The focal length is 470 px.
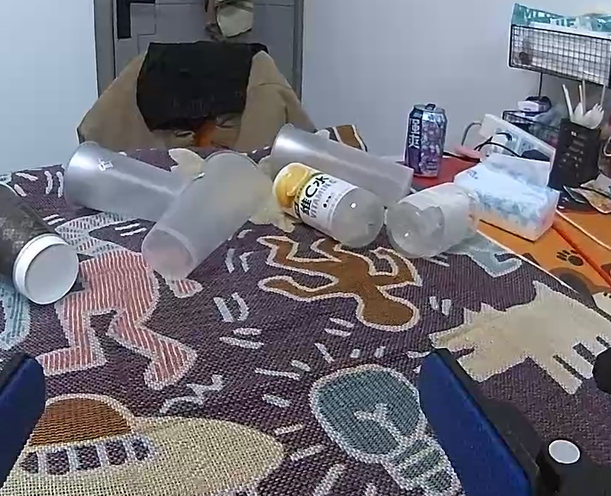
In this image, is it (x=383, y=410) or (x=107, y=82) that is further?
(x=107, y=82)

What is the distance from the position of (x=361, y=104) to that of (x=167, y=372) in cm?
154.9

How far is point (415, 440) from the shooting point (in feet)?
0.94

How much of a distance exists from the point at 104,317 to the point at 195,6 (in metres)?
1.68

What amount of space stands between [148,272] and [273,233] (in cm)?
15.5

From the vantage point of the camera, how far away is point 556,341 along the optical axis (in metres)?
0.38

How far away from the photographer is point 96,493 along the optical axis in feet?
0.72

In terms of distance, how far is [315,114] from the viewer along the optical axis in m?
2.00

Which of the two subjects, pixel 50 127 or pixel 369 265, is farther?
pixel 50 127

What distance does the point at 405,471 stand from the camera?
0.26m

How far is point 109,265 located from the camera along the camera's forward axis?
437mm

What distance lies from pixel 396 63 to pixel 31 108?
1.37 meters

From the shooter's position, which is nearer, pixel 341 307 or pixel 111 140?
pixel 341 307

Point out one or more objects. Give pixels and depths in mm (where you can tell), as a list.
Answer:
- yellow-capped bottle (330, 205): 500 mm
- dark patterned cup (13, 232): 354 mm
- jacket (200, 95): 1092 mm
- frosted clear cup (204, 217)

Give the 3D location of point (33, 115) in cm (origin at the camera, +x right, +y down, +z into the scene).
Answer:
(-104.6, -51.6, 155.3)

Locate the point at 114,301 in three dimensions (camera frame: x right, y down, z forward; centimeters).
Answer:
(-16.6, 4.8, 38.7)

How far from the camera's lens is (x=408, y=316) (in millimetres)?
411

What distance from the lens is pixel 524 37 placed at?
2.807 feet
